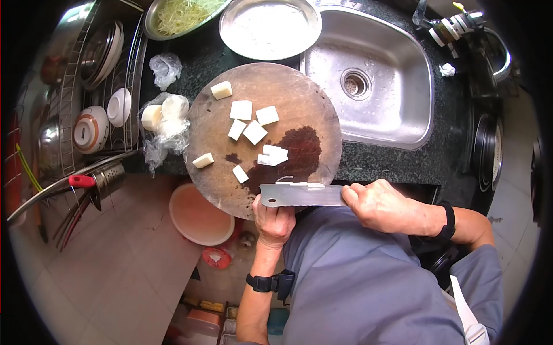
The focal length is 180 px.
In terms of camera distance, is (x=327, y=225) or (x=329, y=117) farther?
(x=327, y=225)

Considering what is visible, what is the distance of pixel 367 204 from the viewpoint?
226 mm

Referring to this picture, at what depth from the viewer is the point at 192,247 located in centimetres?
113.4

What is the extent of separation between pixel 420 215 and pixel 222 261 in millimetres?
1406

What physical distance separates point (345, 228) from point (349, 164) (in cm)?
14.5

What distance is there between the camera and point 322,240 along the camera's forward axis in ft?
1.114

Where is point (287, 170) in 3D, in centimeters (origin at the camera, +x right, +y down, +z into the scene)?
(2.2, -2.2, 33.5)

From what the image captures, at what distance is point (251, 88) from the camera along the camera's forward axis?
11.30 inches

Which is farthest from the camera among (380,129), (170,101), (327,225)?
(380,129)

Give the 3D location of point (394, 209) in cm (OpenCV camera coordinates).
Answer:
(17.6, 4.1, 21.7)

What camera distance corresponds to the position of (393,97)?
0.451 meters

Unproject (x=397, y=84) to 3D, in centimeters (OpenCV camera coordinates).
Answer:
(41.3, -33.0, 42.3)

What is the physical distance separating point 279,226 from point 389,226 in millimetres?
187

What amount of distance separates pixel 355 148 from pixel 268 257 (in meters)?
0.303

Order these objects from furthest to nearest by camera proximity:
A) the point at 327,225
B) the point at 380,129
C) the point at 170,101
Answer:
the point at 380,129 → the point at 327,225 → the point at 170,101

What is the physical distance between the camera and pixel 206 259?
128.3 centimetres

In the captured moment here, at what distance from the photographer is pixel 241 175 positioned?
335 mm

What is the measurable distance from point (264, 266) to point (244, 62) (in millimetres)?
426

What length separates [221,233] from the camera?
1.059m

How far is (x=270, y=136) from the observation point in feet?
1.038

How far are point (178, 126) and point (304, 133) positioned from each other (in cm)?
24.5

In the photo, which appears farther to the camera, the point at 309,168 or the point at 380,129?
the point at 380,129
